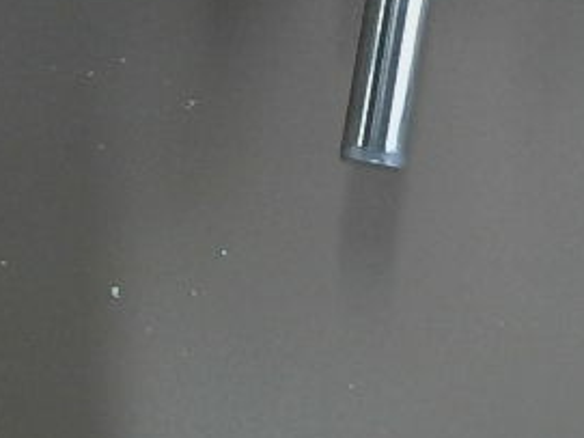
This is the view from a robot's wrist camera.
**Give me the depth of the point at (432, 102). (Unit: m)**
around 0.326 metres

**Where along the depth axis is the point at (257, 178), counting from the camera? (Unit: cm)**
around 32.8 centimetres

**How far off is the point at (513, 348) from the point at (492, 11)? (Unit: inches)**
around 4.4 inches

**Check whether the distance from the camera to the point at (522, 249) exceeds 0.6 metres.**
no

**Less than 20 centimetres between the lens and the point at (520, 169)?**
no

